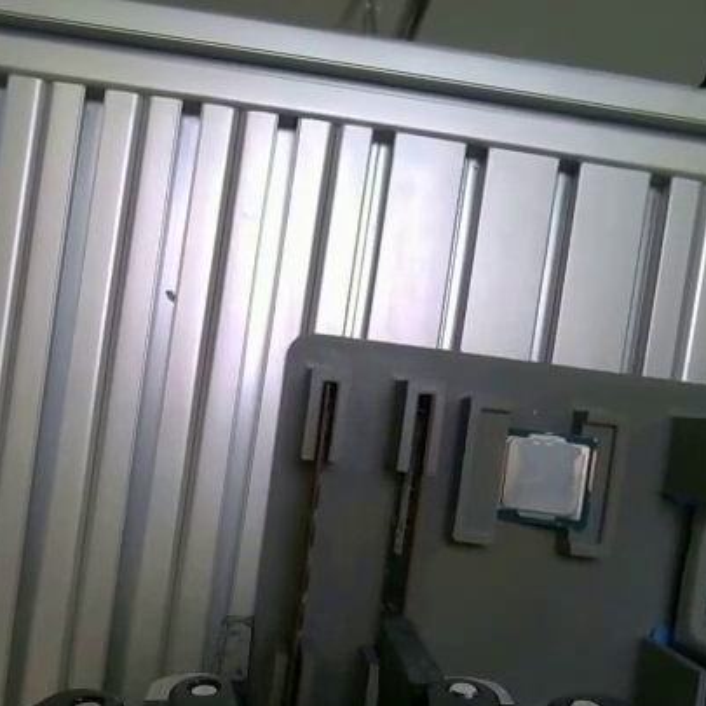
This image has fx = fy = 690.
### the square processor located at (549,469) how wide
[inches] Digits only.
1.3

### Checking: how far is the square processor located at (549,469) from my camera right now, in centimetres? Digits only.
27.0

